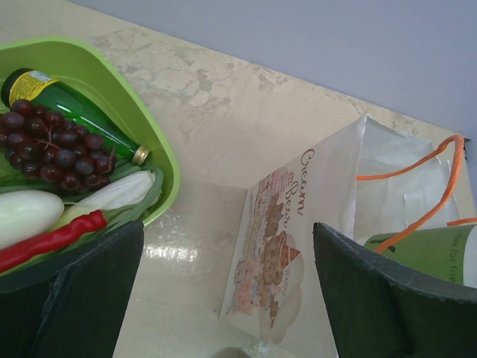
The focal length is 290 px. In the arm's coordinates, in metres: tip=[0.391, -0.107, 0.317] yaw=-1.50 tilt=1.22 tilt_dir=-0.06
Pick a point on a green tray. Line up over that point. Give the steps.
Green tray: pixel (67, 59)
Where the gripper would land: (162, 266)
Error right in the picture ≈ -0.160 m
Error up in the picture ≈ 0.264 m
Picture right, in the arm's axes = (cos(yaw), sin(yaw)) = (cos(-1.50), sin(-1.50)) = (0.071, -0.997)
Picture up, in the arm's axes = (-sin(yaw), cos(yaw)) = (0.997, 0.071)
Move = error right × picture right + error up × picture up = -0.160 × (0.071, -0.997) + 0.264 × (0.997, 0.071) = (0.252, 0.178) m
New position = tip + move = (0.391, -0.107) + (0.252, 0.178) = (0.643, 0.071) m
Length of the move = √(0.252² + 0.178²) = 0.309 m
Already lined up (within 0.02 m)? 0.309 ≥ 0.02, so no
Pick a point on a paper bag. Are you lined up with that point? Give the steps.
Paper bag: pixel (273, 302)
Where the gripper would land: (162, 266)
Error right in the picture ≈ 0.103 m
Error up in the picture ≈ -0.042 m
Picture right, in the arm's axes = (cos(yaw), sin(yaw)) = (cos(-1.50), sin(-1.50)) = (0.071, -0.997)
Picture up, in the arm's axes = (-sin(yaw), cos(yaw)) = (0.997, 0.071)
Move = error right × picture right + error up × picture up = 0.103 × (0.071, -0.997) + (-0.042) × (0.997, 0.071) = (-0.035, -0.106) m
New position = tip + move = (0.391, -0.107) + (-0.035, -0.106) = (0.356, -0.213) m
Length of the move = √((-0.035)² + (-0.106)²) = 0.112 m
Lined up (within 0.02 m)? 0.112 ≥ 0.02, so no
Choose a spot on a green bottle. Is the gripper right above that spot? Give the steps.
Green bottle: pixel (30, 85)
Where the gripper would land: (162, 266)
Error right in the picture ≈ -0.185 m
Error up in the picture ≈ 0.203 m
Picture right, in the arm's axes = (cos(yaw), sin(yaw)) = (cos(-1.50), sin(-1.50)) = (0.071, -0.997)
Picture up, in the arm's axes = (-sin(yaw), cos(yaw)) = (0.997, 0.071)
Move = error right × picture right + error up × picture up = -0.185 × (0.071, -0.997) + 0.203 × (0.997, 0.071) = (0.189, 0.199) m
New position = tip + move = (0.391, -0.107) + (0.189, 0.199) = (0.580, 0.092) m
Length of the move = √(0.189² + 0.199²) = 0.274 m
Lined up (within 0.02 m)? 0.274 ≥ 0.02, so no
